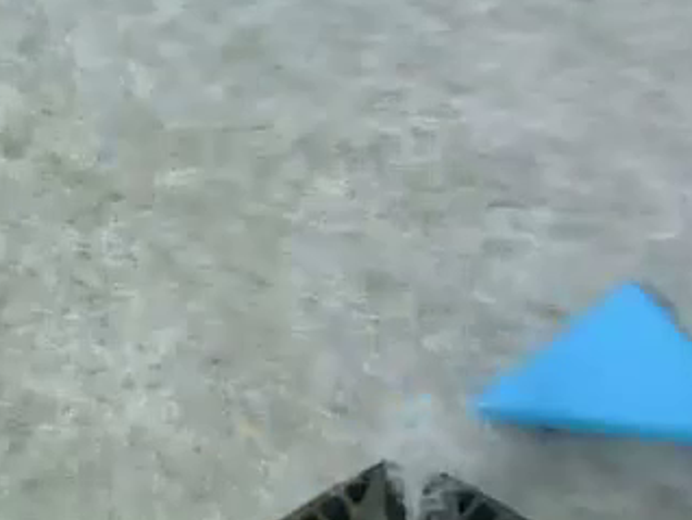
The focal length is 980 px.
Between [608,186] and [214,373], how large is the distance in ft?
0.245

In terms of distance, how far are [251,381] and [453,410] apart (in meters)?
0.033

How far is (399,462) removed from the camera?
6.07 inches

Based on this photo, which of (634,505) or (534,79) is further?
(534,79)

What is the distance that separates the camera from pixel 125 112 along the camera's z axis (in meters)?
0.186

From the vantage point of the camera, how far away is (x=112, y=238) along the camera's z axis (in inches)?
6.91

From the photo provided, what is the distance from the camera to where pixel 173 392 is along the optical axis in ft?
0.535

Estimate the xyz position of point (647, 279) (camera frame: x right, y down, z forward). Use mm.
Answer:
(51, 3, 162)

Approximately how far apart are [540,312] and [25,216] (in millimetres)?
89

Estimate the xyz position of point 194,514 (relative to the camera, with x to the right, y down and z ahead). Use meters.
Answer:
(-0.023, 0.039, 0.154)

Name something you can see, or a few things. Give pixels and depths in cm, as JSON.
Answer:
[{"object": "blue triangle", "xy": [627, 375], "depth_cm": 15.3}, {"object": "counter", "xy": [33, 146], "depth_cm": 18.4}]

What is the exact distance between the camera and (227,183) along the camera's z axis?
0.583 ft

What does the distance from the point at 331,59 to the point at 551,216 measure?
0.051 metres

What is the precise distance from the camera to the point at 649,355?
15.4cm

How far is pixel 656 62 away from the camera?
18.0 cm

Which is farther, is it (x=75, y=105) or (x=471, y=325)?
(x=75, y=105)

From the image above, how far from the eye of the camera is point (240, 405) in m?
0.161

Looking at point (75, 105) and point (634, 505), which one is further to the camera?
point (75, 105)
